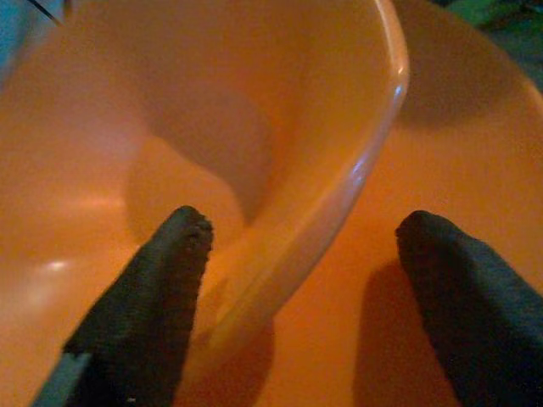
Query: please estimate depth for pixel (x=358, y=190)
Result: 0.067 meters
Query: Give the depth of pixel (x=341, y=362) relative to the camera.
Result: 0.096 meters
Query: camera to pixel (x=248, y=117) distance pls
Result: 0.151 meters
